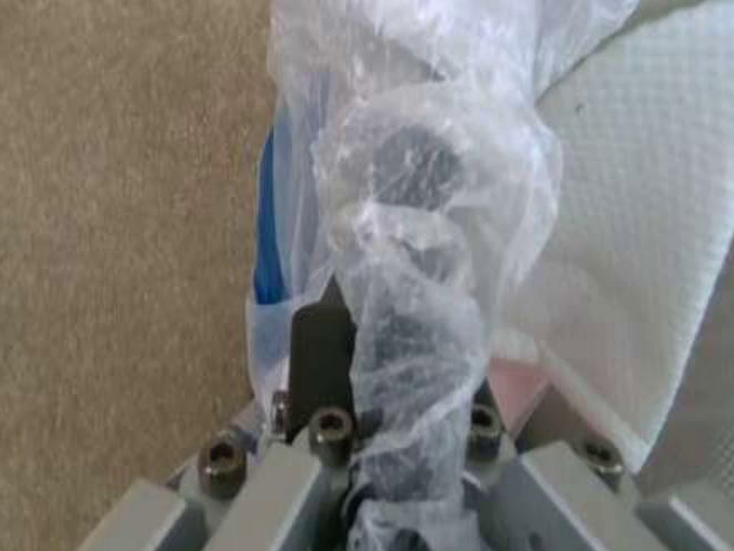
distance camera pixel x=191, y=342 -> 32.6 centimetres
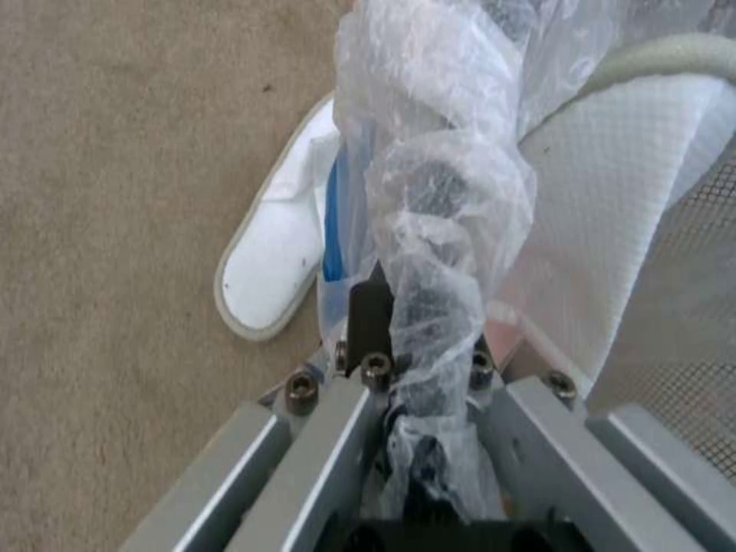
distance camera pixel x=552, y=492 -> 7.7 centimetres
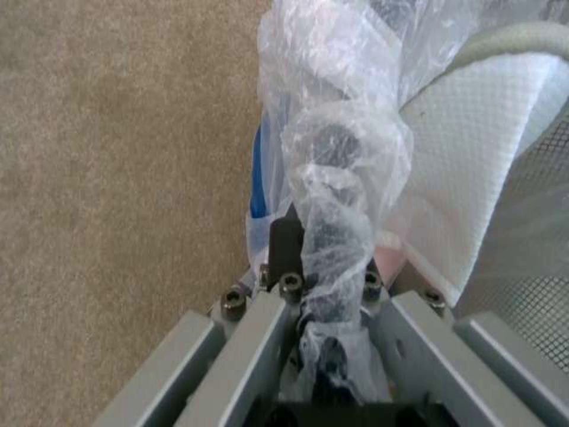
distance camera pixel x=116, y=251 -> 32.0 centimetres
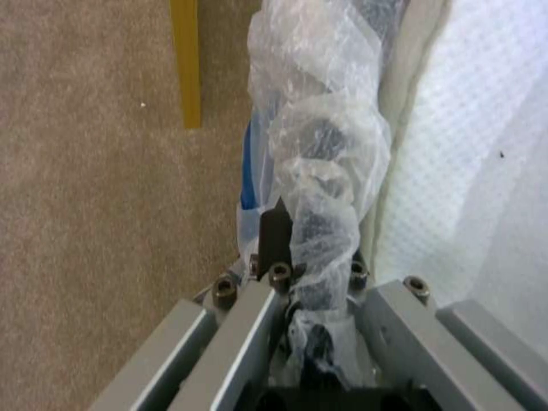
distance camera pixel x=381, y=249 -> 13.6 centimetres
